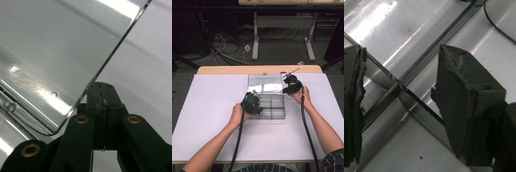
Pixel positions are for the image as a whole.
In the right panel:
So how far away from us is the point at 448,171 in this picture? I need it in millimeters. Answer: 119
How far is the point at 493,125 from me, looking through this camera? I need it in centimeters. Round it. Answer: 7
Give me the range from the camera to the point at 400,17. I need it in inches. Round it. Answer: 5
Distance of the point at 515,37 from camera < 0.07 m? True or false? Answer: False
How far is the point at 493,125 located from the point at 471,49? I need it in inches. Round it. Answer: 3
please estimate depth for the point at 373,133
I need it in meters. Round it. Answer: 0.12
